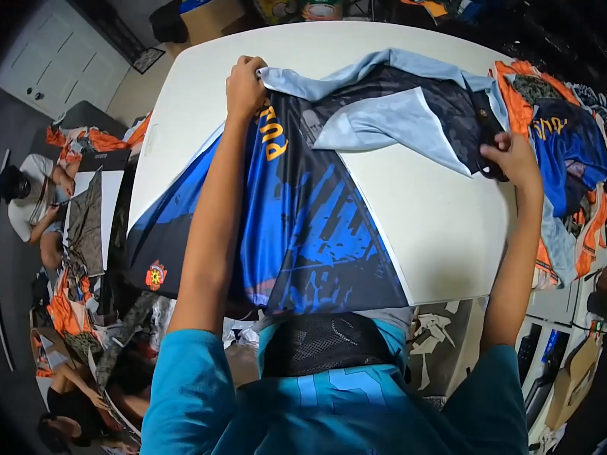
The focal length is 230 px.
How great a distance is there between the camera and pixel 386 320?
41.8cm

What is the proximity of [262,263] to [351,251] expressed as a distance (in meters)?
0.123

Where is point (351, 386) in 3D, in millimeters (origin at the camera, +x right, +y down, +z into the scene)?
(70, 240, 288)

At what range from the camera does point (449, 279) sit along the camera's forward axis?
28.0cm

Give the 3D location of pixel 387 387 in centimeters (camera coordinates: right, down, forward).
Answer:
(12.6, 24.5, 27.8)

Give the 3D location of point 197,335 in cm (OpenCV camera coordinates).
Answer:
(-10.9, 10.9, 20.1)

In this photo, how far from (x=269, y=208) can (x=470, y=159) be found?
1.112ft

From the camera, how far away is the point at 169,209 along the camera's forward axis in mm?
351

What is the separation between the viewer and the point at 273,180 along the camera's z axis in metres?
0.341

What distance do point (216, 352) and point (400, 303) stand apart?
24.0 cm

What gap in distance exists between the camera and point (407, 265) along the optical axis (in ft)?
0.962

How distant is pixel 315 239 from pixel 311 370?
19.7cm

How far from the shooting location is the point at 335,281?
30.3cm

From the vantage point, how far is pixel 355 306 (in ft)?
0.967

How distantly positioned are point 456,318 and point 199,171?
48.35 inches

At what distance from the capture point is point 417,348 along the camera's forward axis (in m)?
0.917

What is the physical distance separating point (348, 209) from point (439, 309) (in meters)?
0.952

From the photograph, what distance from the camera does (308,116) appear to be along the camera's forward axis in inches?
12.66
